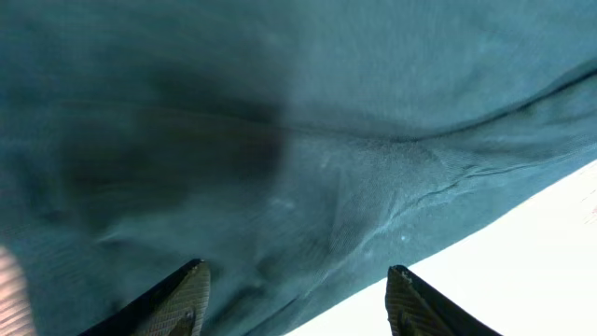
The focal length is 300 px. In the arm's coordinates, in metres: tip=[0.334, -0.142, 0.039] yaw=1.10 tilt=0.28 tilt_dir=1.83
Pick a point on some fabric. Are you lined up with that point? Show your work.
Fabric: at (291, 140)
Spot straight below the gripper: (276, 216)
Gap right in the picture ≈ 0.007 m
Gap up in the picture ≈ 0.035 m
Picture right, in the arm's axes = (cos(yaw), sin(yaw)) = (cos(1.10), sin(1.10)) = (0.454, 0.891)
Picture up, in the arm's axes = (-sin(yaw), cos(yaw)) = (-0.891, 0.454)
Move = gap right × picture right + gap up × picture up = 0.007 × (0.454, 0.891) + 0.035 × (-0.891, 0.454) = (-0.028, 0.022) m
Target = tip + move = (0.334, -0.142) + (-0.028, 0.022) = (0.306, -0.120) m
Distance to move = √((-0.028)² + 0.022²) = 0.036 m
Lined up (within 0.02 m)? 0.036 ≥ 0.02, so no
